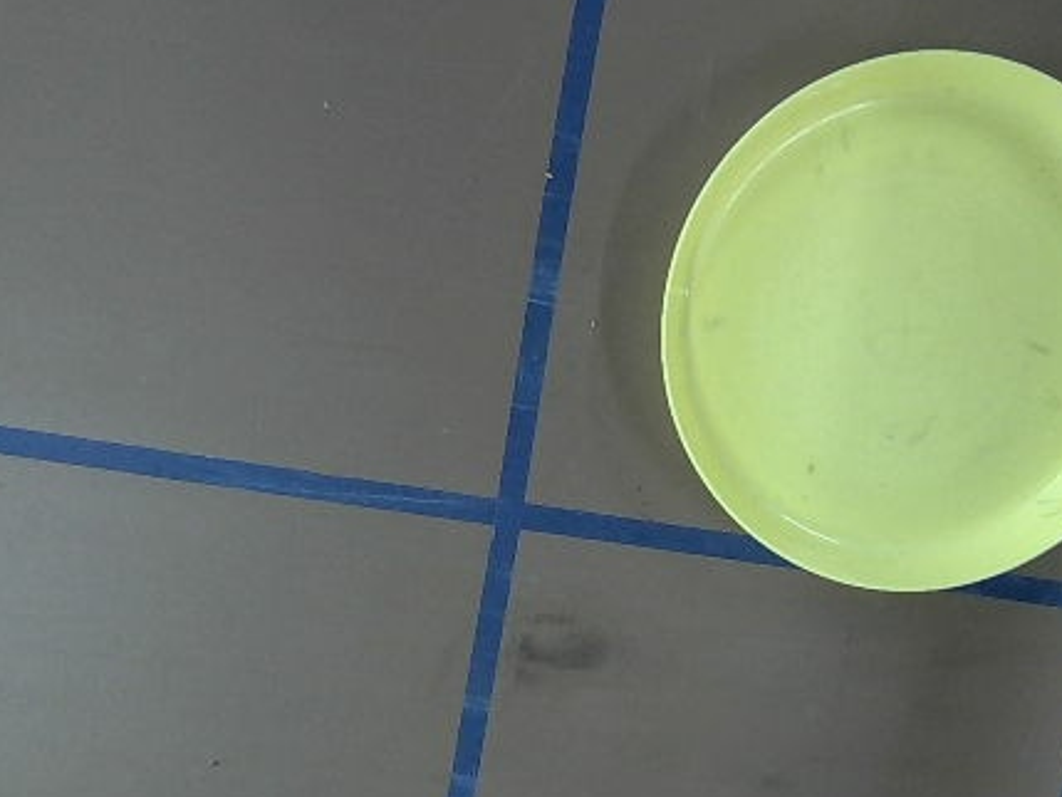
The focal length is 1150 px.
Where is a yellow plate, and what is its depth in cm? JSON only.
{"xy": [924, 310], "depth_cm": 40.9}
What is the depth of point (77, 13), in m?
0.38
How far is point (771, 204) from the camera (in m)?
0.40
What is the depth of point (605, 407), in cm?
41.1
